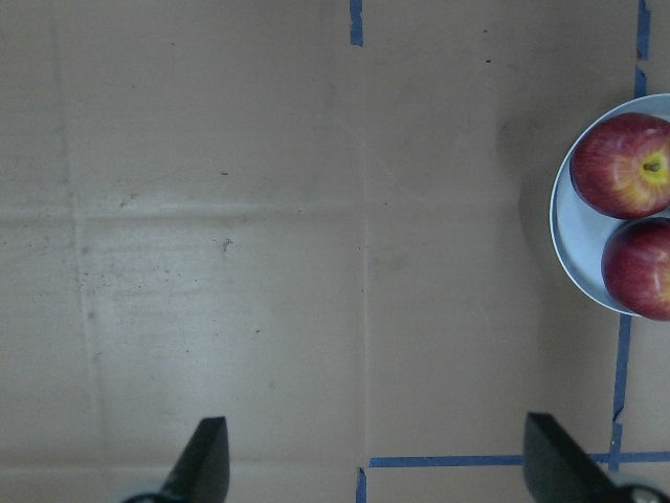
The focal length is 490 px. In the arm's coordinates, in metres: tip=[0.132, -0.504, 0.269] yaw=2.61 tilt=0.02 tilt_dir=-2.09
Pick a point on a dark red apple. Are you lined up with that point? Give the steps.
Dark red apple: pixel (620, 162)
Going straight down, the gripper lands at: (353, 294)
Error right in the picture ≈ 0.187 m
Error up in the picture ≈ 0.102 m
Picture right, in the arm's axes = (cos(yaw), sin(yaw)) = (cos(2.61), sin(2.61)) = (-0.862, 0.507)
Picture up, in the arm's axes = (-sin(yaw), cos(yaw)) = (-0.507, -0.862)
Move = error right · picture right + error up · picture up = 0.187 · (-0.862, 0.507) + 0.102 · (-0.507, -0.862) = (-0.213, 0.007) m
New position = tip + move = (0.132, -0.504) + (-0.213, 0.007) = (-0.081, -0.497) m
Distance to move = √((-0.213)² + 0.007²) = 0.213 m
Lined up (within 0.02 m)? 0.213 ≥ 0.02, so no
